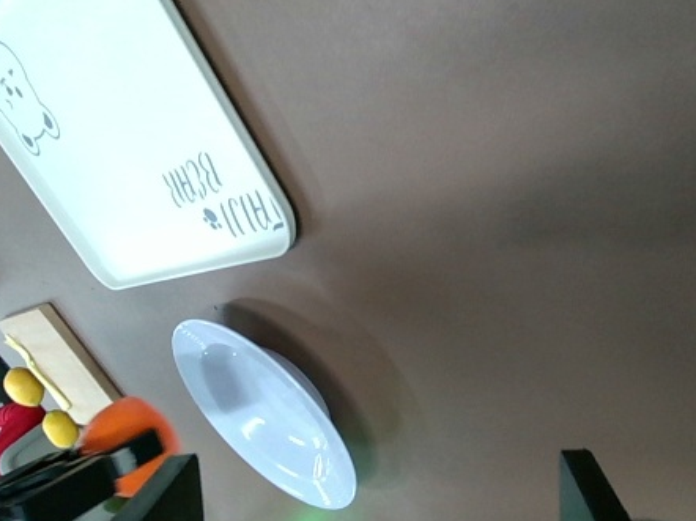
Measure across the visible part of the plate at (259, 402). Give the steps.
True span ≈ 21.0 cm
Opposite edges: (180, 324), (353, 497)
Apparent span = sqrt((353 - 180)^2 + (497 - 324)^2) = 245 px
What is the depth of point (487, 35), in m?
0.261
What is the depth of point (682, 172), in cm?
24.3
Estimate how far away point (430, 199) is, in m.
0.331
